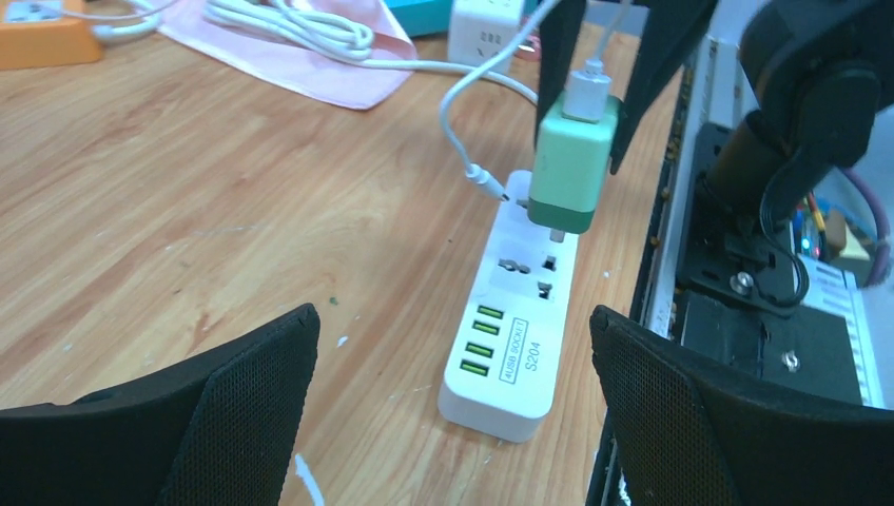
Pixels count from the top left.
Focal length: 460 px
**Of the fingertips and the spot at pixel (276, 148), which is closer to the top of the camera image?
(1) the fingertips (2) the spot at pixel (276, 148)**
2

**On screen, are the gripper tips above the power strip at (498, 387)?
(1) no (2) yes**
2

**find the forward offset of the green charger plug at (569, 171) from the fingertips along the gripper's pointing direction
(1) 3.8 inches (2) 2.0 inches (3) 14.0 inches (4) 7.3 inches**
2

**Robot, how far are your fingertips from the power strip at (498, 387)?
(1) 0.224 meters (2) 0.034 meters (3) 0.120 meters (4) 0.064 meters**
4

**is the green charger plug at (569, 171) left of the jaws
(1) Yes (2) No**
2

